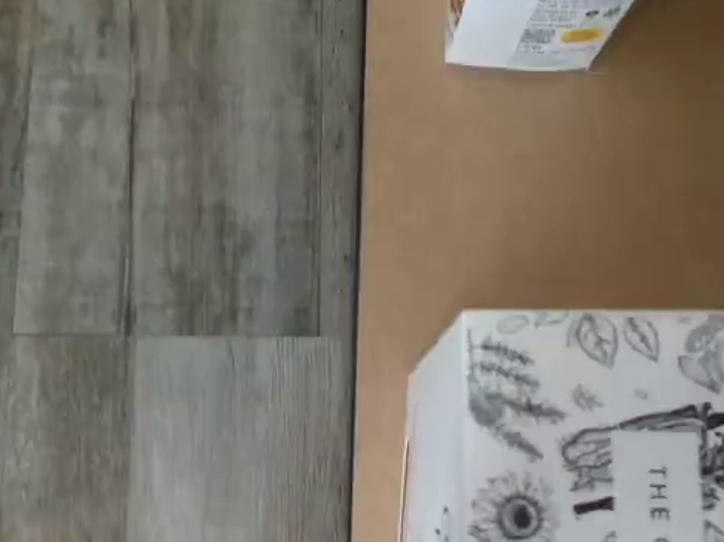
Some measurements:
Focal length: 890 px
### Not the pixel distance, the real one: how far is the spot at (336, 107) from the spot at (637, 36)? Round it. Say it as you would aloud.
fourteen centimetres

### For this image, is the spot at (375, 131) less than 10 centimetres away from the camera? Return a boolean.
false

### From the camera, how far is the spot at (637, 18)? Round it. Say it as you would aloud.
thirty-six centimetres

